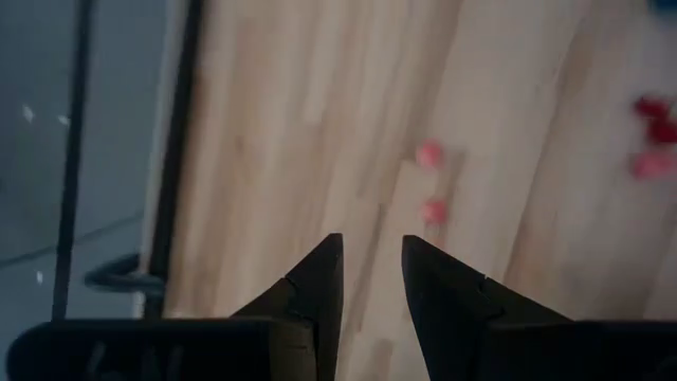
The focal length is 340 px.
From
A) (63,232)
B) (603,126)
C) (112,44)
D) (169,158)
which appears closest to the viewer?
(603,126)

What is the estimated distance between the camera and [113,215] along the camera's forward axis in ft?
4.69

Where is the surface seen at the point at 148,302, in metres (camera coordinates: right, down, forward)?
(-0.240, 0.135, 0.424)

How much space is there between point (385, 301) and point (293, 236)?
0.425 feet

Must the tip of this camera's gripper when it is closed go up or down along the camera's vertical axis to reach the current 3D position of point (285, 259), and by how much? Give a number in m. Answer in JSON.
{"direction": "down", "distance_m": 0.059}

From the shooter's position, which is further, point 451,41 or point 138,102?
point 138,102

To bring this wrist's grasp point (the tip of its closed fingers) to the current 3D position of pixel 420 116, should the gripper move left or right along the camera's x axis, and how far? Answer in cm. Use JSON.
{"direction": "right", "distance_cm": 7.4}

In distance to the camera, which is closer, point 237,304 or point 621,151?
point 621,151

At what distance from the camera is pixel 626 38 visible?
12.77 inches

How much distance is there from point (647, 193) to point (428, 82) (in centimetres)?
24.4

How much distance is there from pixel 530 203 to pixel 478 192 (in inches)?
2.12

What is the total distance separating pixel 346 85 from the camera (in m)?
0.37

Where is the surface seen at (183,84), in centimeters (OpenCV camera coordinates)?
(-18.0, -12.6, 39.0)

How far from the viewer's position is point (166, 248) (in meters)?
0.42

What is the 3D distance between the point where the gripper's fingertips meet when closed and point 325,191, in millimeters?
282

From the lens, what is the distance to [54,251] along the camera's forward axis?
4.912ft

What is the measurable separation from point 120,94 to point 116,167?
29.6 cm

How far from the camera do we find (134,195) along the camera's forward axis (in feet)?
4.61

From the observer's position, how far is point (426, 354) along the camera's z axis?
0.274 ft

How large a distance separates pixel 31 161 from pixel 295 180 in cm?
167.4

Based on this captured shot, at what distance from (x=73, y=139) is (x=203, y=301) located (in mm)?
1416

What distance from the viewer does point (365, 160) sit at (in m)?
0.38

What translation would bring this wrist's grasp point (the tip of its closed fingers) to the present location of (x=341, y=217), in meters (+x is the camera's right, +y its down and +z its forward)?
(-0.010, 0.008, 0.280)

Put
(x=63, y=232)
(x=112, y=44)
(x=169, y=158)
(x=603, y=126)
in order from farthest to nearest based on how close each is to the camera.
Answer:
(x=63, y=232) > (x=112, y=44) > (x=169, y=158) > (x=603, y=126)

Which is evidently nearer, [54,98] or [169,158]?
[169,158]

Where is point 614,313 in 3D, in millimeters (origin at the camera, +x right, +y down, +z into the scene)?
(286, 126, 355)

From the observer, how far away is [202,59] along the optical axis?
1.294 feet
